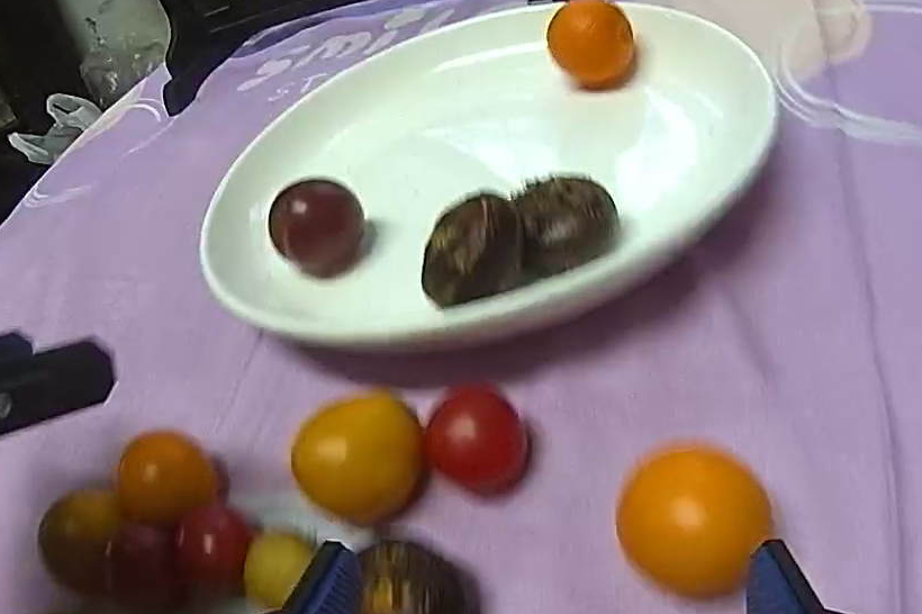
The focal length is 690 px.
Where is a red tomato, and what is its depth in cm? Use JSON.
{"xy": [473, 432], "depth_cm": 19.2}
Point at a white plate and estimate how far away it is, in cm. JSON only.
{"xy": [468, 107], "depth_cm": 34.6}
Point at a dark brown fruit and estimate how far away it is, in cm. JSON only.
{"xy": [473, 244], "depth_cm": 21.6}
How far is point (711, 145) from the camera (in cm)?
27.3
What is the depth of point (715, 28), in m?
0.294
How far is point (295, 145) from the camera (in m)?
0.336
